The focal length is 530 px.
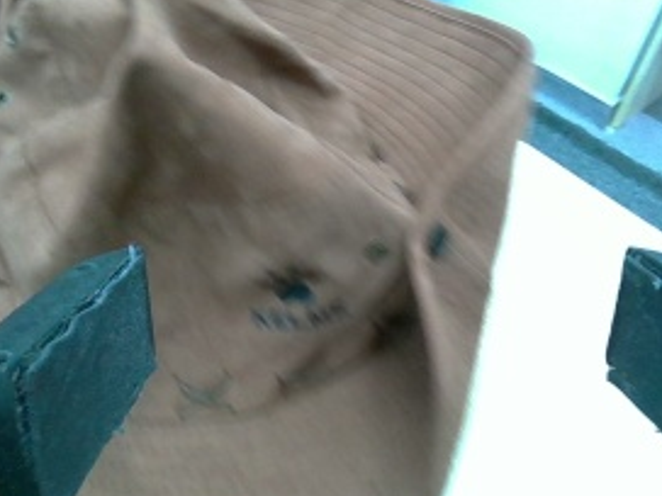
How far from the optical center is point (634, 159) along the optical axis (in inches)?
56.51

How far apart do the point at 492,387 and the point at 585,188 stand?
9.42 inches

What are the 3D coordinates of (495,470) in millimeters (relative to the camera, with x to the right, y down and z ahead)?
(111, 150, 357)

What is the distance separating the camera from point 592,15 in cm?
136.1

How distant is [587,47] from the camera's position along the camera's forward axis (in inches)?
55.80

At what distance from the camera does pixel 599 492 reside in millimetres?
348

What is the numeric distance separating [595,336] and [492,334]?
8.1 centimetres

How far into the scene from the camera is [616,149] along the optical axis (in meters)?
1.459

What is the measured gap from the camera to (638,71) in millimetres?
1386

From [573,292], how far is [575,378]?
7.8 cm

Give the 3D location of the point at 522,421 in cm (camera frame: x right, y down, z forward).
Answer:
(13.6, 12.4, 37.8)

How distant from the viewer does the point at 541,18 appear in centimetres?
144.0

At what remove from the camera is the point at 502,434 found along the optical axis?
37.2 cm

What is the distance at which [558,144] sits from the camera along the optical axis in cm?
147.3

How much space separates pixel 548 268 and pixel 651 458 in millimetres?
163

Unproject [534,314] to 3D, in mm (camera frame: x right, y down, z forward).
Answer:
(166, 55, 431)
